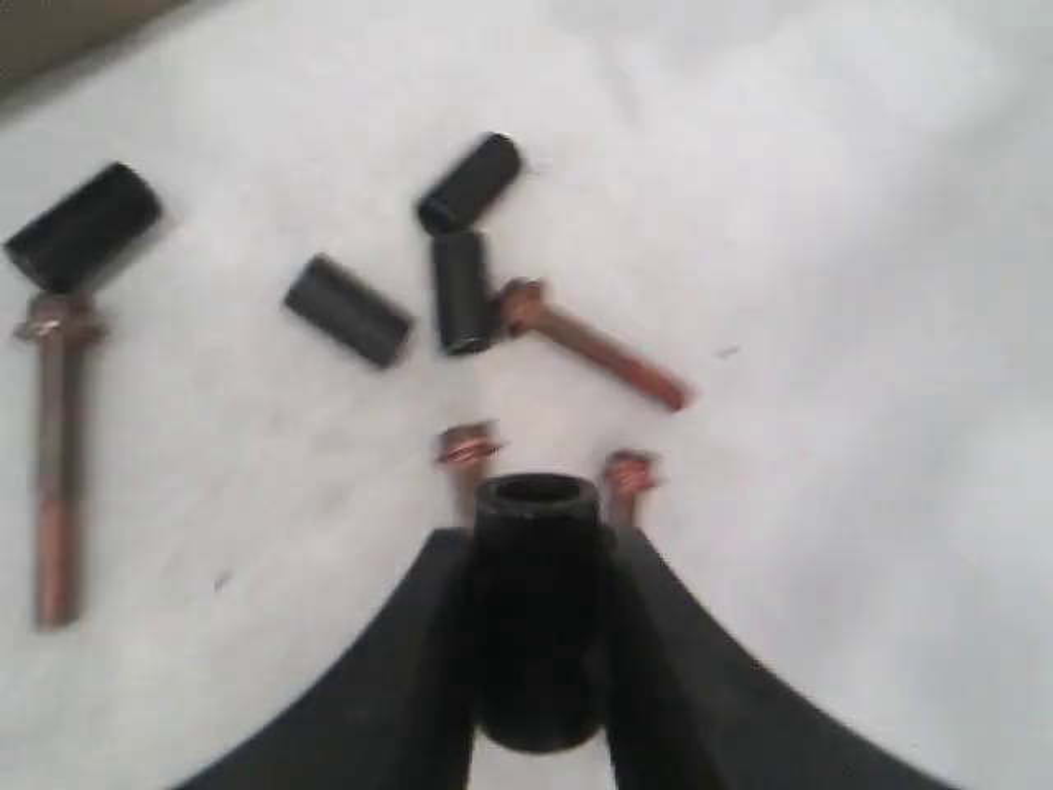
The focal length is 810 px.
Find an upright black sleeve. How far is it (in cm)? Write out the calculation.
Position in the image: (537, 634)
Endpoints: (531, 753), (539, 475)
Span in the image = √((539 - 531)² + (753 - 475)²) = 278 px
Actual span ≈ 3.6 cm
Depth = focal length · actual span / span in the image = 810 · 3.6 / 278 = 10.5 cm
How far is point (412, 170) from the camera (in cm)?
32.5
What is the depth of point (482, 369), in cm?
31.0
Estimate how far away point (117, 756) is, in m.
0.223
